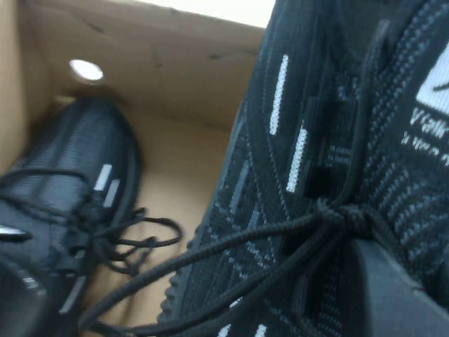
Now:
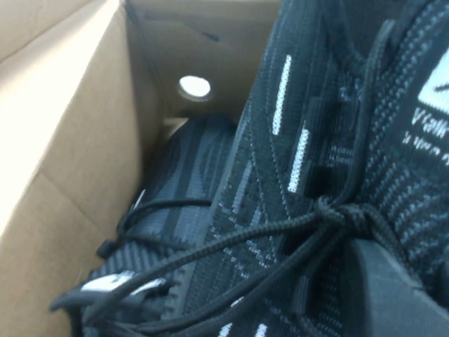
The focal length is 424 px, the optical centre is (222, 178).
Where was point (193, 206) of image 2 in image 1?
[61, 175]
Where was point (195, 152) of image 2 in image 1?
[74, 128]
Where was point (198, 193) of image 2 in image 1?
[69, 165]
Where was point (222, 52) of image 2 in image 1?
[107, 43]
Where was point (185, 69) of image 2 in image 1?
[74, 53]
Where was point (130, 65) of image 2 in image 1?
[19, 43]
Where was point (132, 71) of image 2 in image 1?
[21, 48]
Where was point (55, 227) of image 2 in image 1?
out of view
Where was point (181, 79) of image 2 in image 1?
[70, 62]
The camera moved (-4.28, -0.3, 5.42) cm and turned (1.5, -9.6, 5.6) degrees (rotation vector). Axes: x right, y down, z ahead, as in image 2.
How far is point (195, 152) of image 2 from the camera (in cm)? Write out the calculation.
In image 1: (74, 128)
Lens distortion: small
Without the rotation = (74, 128) rotated by (-1.5, 9.6, -5.6) degrees = (147, 152)
Disparity in x = 147 − 195 = -48 px
Pixels from centre = 147 − 222 = -75 px
Depth = (focal length × move right − pixels from centre × move ahead) / disparity = (424 × (-4.28) − (-75) × 5.42) / (-48) = (-1814.72 − (-406.5)) / (-48) = -1408.22 / (-48) = 29.3 cm
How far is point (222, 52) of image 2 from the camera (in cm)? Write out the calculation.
In image 1: (107, 43)
Lens distortion: small
Without the rotation = (107, 43) rotated by (-1.5, 9.6, -5.6) degrees = (170, 67)
Disparity in x = 170 − 222 = -52 px
Pixels from centre = 170 − 222 = -52 px
Depth = (focal length × move right − pixels from centre × move ahead) / disparity = (424 × (-4.28) − (-52) × 5.42) / (-52) = (-1814.72 − (-281.84)) / (-52) = -1532.88 / (-52) = 29.5 cm
